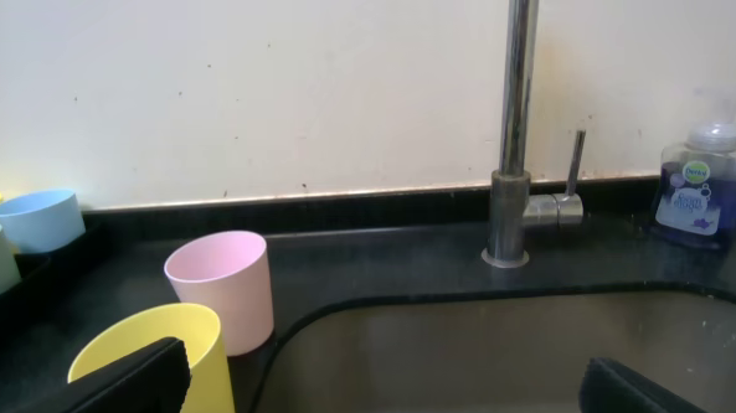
I wonder which is closer to the gripper fingertips, the yellow cup near (211, 395) or the pink cup near (221, 288). Use a full sentence.
Of the pink cup near (221, 288) and the yellow cup near (211, 395), the fingertips are closer to the yellow cup.
At what distance from the camera does the tap near (521, 138) appear? Use a full sentence.
The z-distance from the camera to the tap near (521, 138) is 0.373 meters.
Relative to my gripper, is the tap near (521, 138) on the left or the right? Use a full sentence.
To bring the tool in line with the tap near (521, 138), nudge it right.
